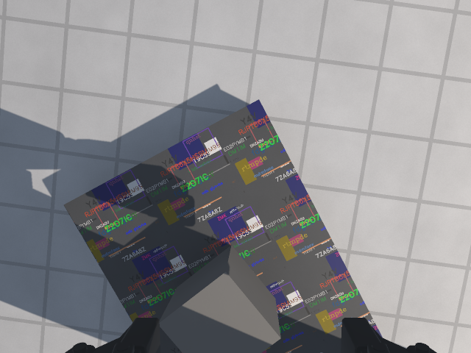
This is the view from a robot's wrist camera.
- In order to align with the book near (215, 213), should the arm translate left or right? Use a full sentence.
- With the gripper as reference, the book near (215, 213) sits to the left.
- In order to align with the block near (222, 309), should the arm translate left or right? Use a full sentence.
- With the gripper as reference, the block near (222, 309) sits to the left.
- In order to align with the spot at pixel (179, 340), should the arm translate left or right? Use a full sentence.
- With the gripper as reference, the spot at pixel (179, 340) sits to the left.
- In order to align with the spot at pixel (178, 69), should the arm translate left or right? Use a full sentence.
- With the gripper as reference, the spot at pixel (178, 69) sits to the left.
